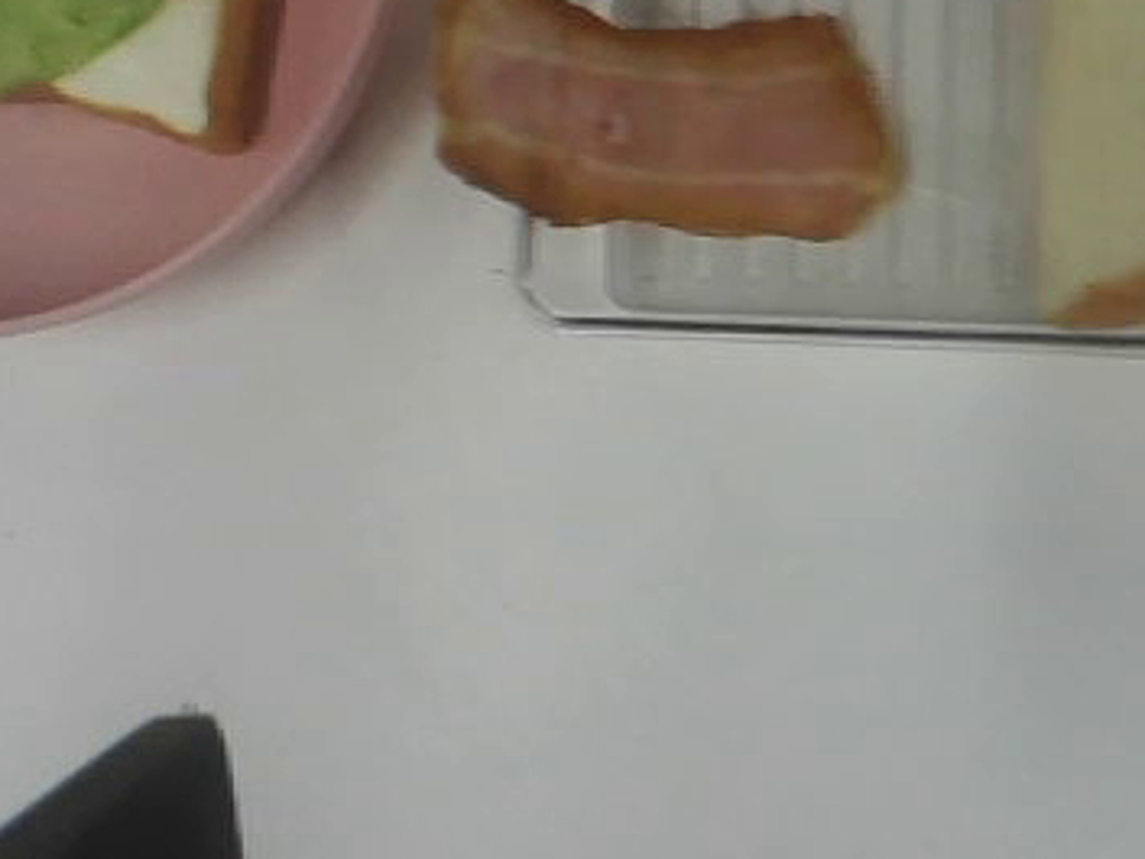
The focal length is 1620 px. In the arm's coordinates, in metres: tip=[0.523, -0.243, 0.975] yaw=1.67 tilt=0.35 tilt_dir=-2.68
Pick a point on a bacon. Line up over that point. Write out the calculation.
Bacon: pixel (669, 137)
Spot straight below the gripper: (874, 489)
Offset right in the picture ≈ -0.044 m
Offset up in the picture ≈ 0.075 m
Picture right, in the arm's axes = (cos(yaw), sin(yaw)) = (cos(1.67), sin(1.67)) = (-0.099, 0.995)
Picture up, in the arm's axes = (-sin(yaw), cos(yaw)) = (-0.995, -0.099)
Move = offset right × picture right + offset up × picture up = -0.044 × (-0.099, 0.995) + 0.075 × (-0.995, -0.099) = (-0.070, -0.051) m
Goal = tip + move = (0.523, -0.243) + (-0.070, -0.051) = (0.453, -0.294) m
Length of the move = √((-0.070)² + (-0.051)²) = 0.087 m
Lined up before moving (within 0.02 m)? 0.087 ≥ 0.02, so no
